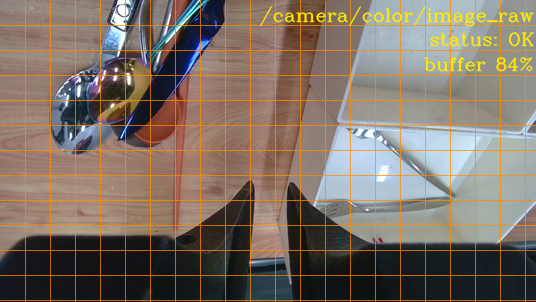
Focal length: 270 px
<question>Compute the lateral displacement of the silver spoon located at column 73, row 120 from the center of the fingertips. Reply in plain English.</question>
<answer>Something like 13.9 centimeters left.</answer>
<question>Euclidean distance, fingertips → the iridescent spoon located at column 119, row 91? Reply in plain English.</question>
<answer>Around 12.6 centimeters to the iridescent spoon located at column 119, row 91.</answer>
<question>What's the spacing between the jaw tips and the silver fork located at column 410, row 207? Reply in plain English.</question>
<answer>Distance is 25.3 centimeters.</answer>
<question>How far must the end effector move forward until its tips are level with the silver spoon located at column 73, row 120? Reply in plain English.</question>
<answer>5.6 centimeters in the pointing direction.</answer>
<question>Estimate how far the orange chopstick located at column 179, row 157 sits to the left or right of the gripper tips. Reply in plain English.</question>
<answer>That's 8.3 centimeters left.</answer>
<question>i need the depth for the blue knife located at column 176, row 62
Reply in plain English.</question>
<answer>It's about 18.7 centimeters away.</answer>
